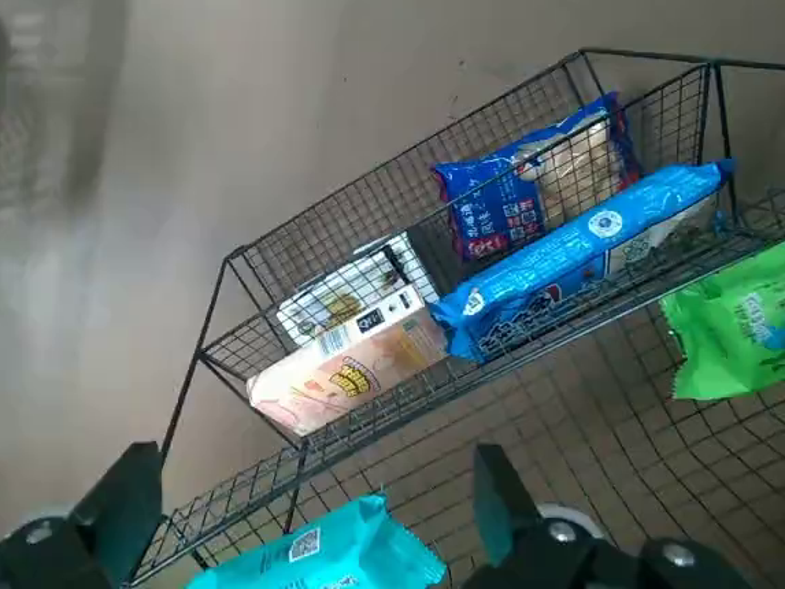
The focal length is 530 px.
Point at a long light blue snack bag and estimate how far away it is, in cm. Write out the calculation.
Location: (522, 288)
Edges: (448, 337), (727, 160)
Apparent span = √((727 - 448)² + (337 - 160)²) = 330 px
Actual span ≈ 23.1 cm
Distance = focal length × actual span / apparent span = 530 × 23.1 / 330 = 37.1 cm
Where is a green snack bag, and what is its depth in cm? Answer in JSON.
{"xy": [726, 318], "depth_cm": 19.6}
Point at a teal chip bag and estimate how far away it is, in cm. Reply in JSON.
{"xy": [355, 547], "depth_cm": 23.2}
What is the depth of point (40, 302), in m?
0.626
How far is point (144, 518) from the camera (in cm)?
12.7
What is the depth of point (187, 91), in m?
0.570
